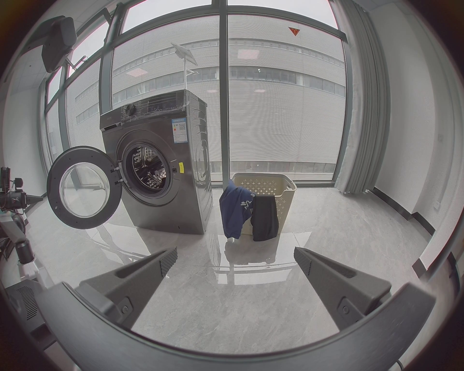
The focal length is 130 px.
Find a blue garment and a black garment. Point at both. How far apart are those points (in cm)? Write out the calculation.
Blue garment: at (235, 201), depth ≈ 63.3 cm
Black garment: at (264, 222), depth ≈ 66.0 cm
Difference in the image plane ≈ 20.1 cm
Depth difference = 66.0 − 63.3 = 2.7 cm
Total distance = √(difference in the image plane² + depth difference²) = √(20.1² + 2.7²) = 20.3 cm
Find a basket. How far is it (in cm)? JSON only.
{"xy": [261, 183], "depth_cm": 88.0}
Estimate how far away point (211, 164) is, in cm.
135.5
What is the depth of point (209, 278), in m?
0.53
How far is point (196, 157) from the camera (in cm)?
62.9
